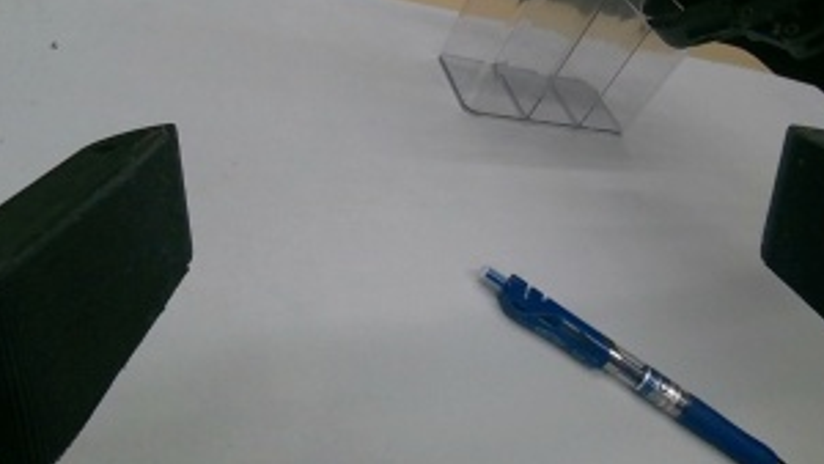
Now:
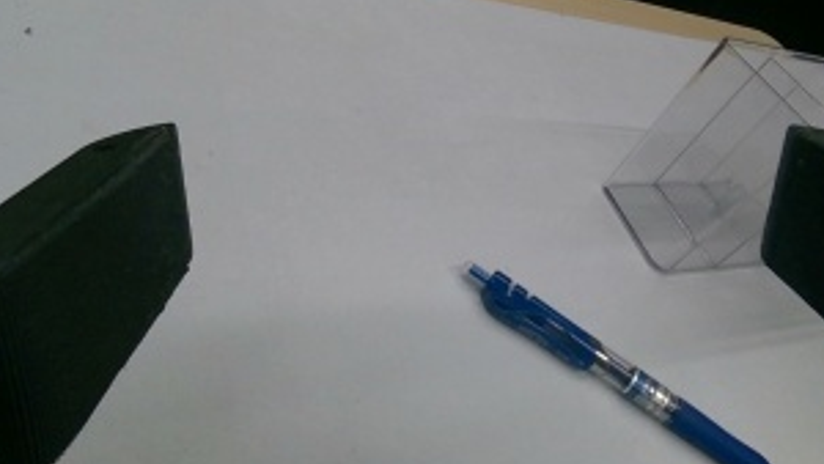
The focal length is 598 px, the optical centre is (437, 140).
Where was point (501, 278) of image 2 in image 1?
[517, 281]
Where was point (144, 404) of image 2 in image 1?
[188, 403]
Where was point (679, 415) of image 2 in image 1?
[690, 410]
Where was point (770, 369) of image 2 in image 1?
[770, 367]
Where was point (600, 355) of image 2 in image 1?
[614, 354]
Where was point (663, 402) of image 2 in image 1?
[674, 398]
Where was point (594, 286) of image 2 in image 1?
[603, 290]
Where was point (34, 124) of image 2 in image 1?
[65, 135]
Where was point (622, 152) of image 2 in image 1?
[620, 163]
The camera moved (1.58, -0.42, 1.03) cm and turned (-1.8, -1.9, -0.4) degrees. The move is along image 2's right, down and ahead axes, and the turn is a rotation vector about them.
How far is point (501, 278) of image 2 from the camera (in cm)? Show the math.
In image 1: (517, 281)
Lens distortion: small
Corrected for the turn = (517, 281) rotated by (1.8, 1.9, 0.4) degrees = (536, 263)
Disparity in x = 536 - 501 = 35 px
Pixels from centre = 536 - 437 = 99 px
Depth = (focal length · move right - pixels from centre · move ahead) / disparity = (598 · 1.58 - 99 · 1.03) / 35 = (944.84 - 101.97) / 35 = 842.87 / 35 = 24.1 cm
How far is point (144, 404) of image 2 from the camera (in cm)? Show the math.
In image 1: (188, 403)
Lens distortion: small
Corrected for the turn = (188, 403) rotated by (1.8, 1.9, 0.4) degrees = (212, 376)
Disparity in x = 212 - 144 = 68 px
Pixels from centre = 212 - 437 = -225 px
Depth = (focal length · move right - pixels from centre · move ahead) / disparity = (598 · 1.58 - (-225) · 1.03) / 68 = (944.84 - (-231.75)) / 68 = 1176.59 / 68 = 17.3 cm
